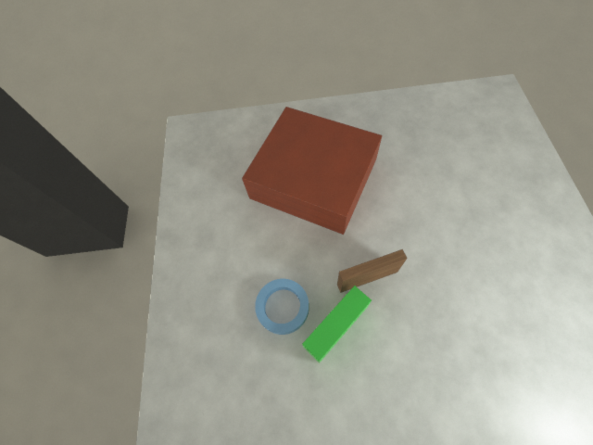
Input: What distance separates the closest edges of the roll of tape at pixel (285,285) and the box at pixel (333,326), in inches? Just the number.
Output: 1.2
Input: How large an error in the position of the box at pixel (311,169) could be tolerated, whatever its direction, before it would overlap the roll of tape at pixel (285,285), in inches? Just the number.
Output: 6.0
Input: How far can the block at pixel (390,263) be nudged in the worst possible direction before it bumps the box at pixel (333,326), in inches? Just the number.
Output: 0.3
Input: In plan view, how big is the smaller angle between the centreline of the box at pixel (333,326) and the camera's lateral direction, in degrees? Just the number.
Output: 46
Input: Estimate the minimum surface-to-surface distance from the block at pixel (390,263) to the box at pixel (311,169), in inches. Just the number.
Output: 4.1
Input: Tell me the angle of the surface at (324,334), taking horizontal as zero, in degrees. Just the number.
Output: 0
